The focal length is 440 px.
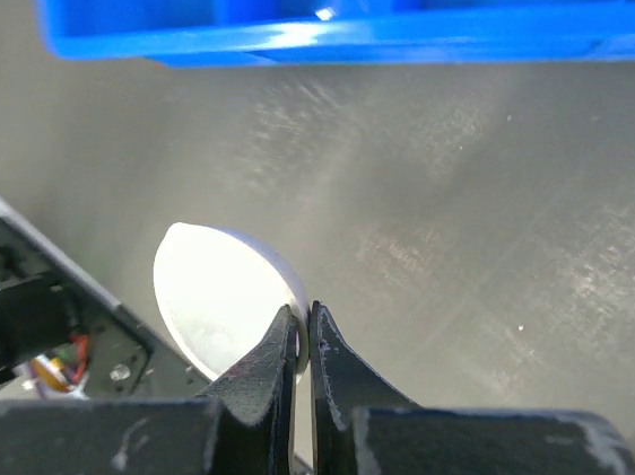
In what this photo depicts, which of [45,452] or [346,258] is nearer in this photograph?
[45,452]

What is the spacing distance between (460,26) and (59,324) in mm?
367

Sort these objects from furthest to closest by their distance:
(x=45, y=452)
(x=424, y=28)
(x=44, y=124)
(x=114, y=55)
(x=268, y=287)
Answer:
(x=44, y=124) > (x=114, y=55) > (x=424, y=28) > (x=268, y=287) > (x=45, y=452)

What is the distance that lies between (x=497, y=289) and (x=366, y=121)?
0.404ft

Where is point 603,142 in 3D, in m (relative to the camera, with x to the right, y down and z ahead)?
(0.141, -0.047, 0.217)

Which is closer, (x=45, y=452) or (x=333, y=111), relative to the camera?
(x=45, y=452)

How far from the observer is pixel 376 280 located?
28.0 cm

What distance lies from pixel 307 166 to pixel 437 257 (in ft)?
0.320

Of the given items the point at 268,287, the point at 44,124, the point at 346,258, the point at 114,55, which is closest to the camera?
the point at 268,287

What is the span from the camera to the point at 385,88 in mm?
251

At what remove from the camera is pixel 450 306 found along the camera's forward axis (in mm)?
266

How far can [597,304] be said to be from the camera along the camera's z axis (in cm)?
23.5

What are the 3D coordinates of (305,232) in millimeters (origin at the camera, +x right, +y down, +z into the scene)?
(-8, -3, 291)

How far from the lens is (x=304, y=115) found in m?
0.273

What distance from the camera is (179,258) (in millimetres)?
150

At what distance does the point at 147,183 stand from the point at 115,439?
0.326m

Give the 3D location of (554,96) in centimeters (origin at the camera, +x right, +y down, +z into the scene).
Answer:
(11.8, -7.0, 22.1)

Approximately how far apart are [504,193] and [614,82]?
0.070 metres

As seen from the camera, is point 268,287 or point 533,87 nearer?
point 268,287

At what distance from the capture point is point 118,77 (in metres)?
0.320

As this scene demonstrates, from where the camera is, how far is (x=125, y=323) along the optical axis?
1.231 feet

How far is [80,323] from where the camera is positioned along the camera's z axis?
1.254 feet

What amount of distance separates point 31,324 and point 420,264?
30.0 centimetres
